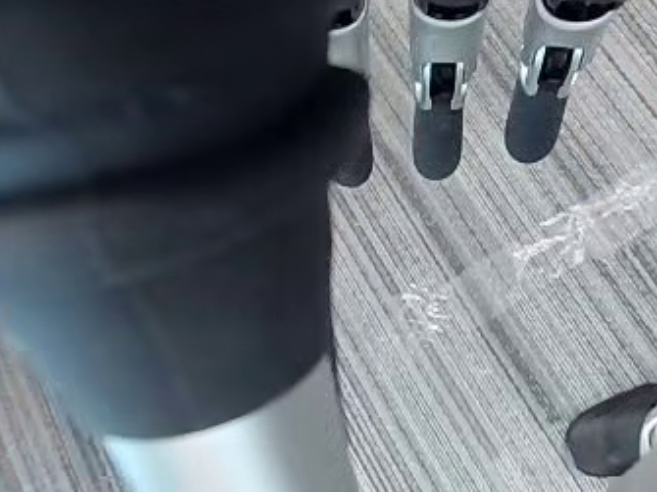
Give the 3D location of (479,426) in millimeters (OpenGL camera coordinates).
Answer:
(142, -170, -538)

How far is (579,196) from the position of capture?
0.550m

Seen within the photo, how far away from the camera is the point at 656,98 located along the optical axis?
21.43 inches

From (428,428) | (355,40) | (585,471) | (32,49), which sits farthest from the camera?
(428,428)

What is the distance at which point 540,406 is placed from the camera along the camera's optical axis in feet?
1.711

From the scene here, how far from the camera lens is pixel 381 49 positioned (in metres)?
0.666

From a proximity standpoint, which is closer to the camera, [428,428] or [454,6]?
[454,6]

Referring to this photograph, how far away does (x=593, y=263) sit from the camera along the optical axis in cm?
53.2

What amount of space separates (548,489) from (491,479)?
5.1 cm

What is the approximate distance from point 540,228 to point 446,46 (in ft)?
1.443

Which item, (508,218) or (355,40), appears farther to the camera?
(508,218)

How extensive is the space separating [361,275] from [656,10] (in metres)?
0.374

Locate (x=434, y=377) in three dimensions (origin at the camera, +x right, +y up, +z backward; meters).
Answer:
(0.103, -0.128, -0.565)

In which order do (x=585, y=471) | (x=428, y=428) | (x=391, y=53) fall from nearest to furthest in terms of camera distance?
(x=585, y=471), (x=428, y=428), (x=391, y=53)

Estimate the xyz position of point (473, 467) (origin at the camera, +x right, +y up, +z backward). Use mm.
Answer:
(136, -208, -532)

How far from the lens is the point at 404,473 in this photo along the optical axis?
556 mm

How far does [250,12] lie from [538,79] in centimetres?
13.8

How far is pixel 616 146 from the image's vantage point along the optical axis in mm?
548

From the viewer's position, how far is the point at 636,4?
0.571 m

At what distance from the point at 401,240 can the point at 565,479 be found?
0.910ft

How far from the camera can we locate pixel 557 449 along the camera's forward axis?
50.9 cm

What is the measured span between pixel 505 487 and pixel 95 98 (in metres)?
0.558

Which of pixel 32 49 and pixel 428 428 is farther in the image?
pixel 428 428
